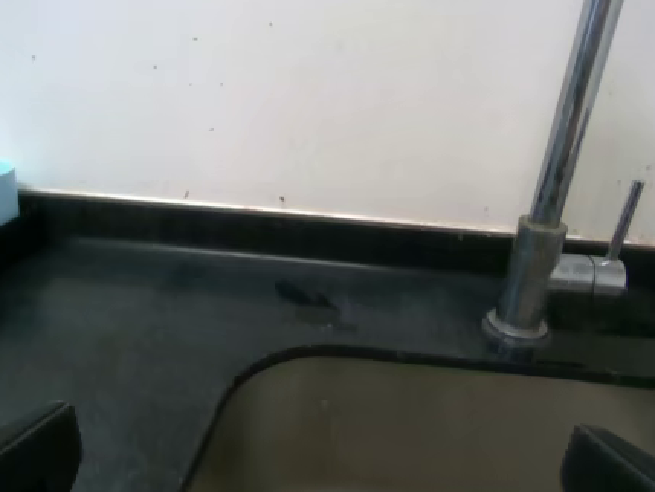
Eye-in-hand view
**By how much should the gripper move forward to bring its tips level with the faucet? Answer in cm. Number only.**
27.0

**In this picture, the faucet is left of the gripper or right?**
right

